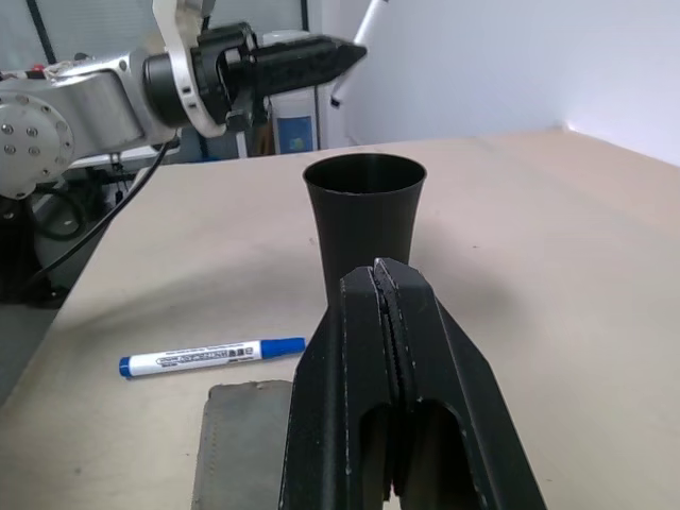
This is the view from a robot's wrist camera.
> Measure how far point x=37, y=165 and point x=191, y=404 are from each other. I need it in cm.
My estimate is 18.5 centimeters.
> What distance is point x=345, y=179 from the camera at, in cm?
Maybe 34.0 centimeters.
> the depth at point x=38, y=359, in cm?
It's about 31.3 centimeters away.
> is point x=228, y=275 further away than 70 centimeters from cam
no
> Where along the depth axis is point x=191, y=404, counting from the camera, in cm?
26.9 centimeters.
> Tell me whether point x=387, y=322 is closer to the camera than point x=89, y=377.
yes
